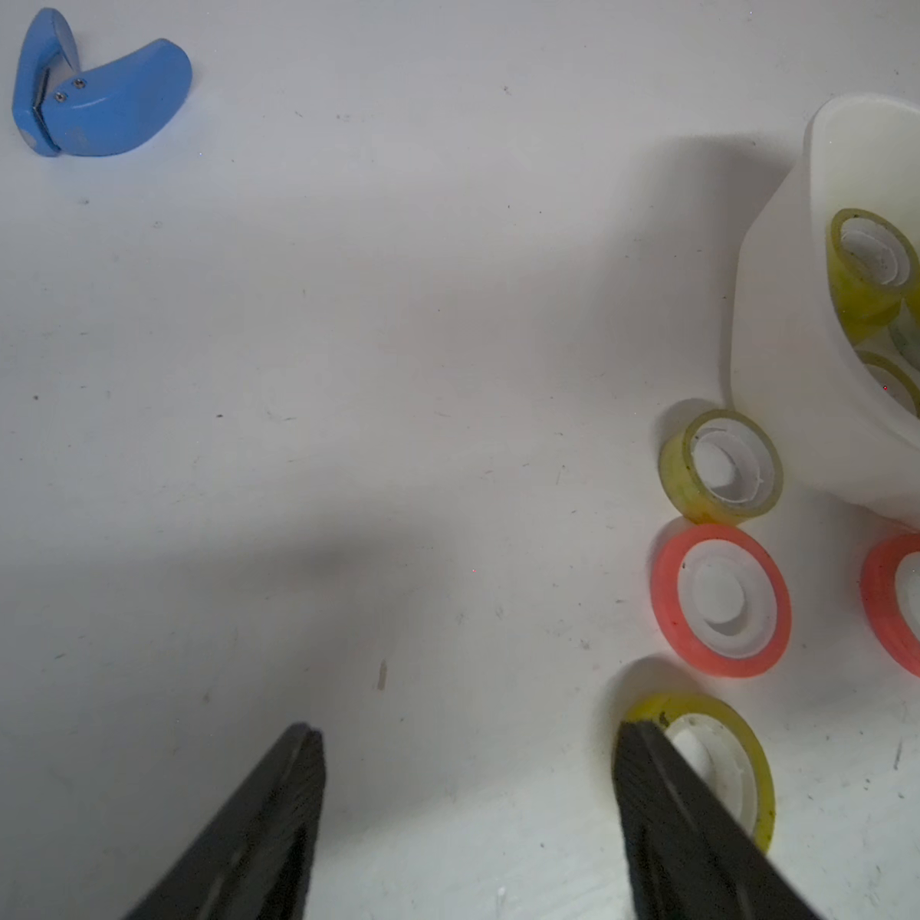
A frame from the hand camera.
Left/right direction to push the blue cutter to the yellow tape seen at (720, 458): right.
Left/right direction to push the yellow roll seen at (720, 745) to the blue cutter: left.
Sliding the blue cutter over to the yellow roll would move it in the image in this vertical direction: down.
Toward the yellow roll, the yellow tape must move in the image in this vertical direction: down.
